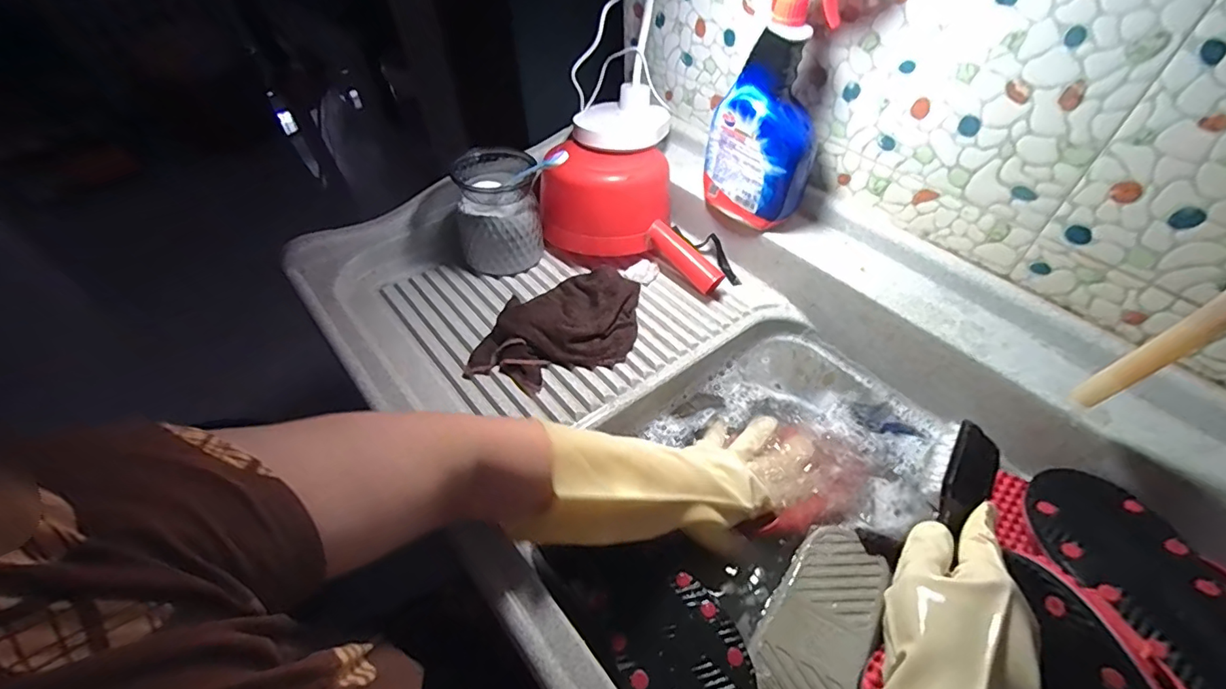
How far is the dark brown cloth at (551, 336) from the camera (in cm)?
58.3
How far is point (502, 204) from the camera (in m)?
0.597
